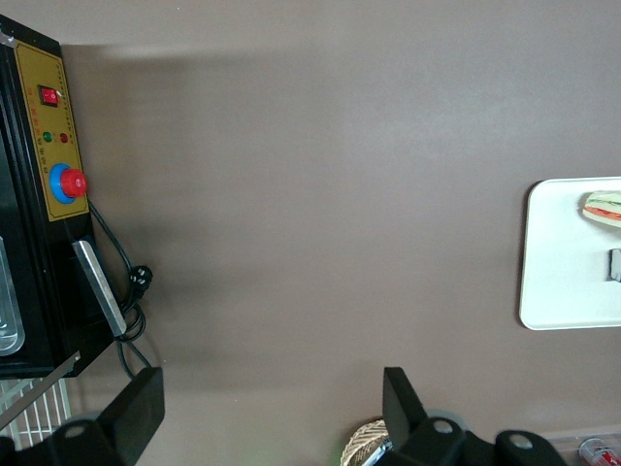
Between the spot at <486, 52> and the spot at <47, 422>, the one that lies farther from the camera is the spot at <47, 422>.
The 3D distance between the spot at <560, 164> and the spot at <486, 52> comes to 205 millimeters.
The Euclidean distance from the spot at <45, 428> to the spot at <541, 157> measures 953 millimeters.
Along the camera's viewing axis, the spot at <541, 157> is 575 millimeters out.
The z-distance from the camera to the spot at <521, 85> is 553 millimeters.
